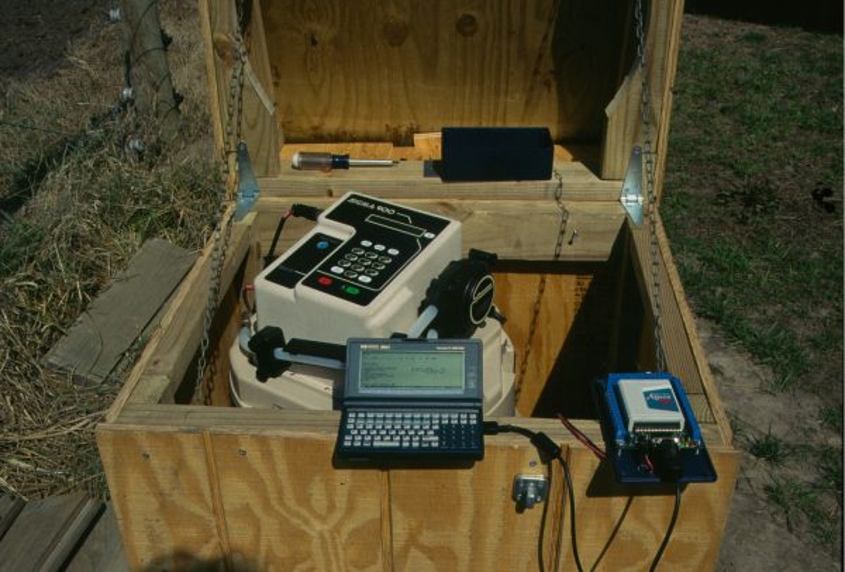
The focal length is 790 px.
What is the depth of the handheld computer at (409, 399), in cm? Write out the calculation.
Opposite edges: (340, 399), (483, 399)
Physical size across the line of sight ~ 24.2 cm
Size in pixels = 483 - 340 = 143 px
Distance = focal length * physical size / size in pixels = 790 * 24.2 / 143 = 133.7 cm
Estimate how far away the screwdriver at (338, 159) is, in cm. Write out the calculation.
Opposite edges: (291, 161), (397, 161)
Physical size across the line of sight ~ 28.1 cm
Size in pixels = 397 - 291 = 106 px
Distance = focal length * physical size / size in pixels = 790 * 28.1 / 106 = 209.4 cm
